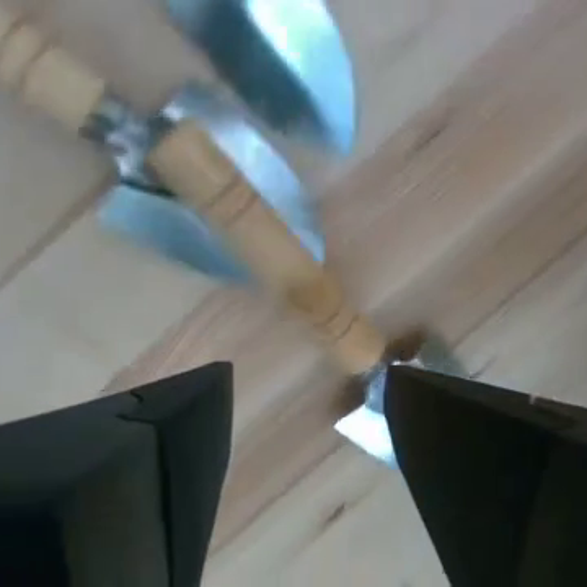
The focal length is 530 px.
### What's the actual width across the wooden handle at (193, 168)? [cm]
1.5 centimetres

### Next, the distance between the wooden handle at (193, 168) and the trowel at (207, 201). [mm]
9 millimetres

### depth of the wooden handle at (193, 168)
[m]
0.139 metres

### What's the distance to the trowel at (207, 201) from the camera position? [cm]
14.2 centimetres

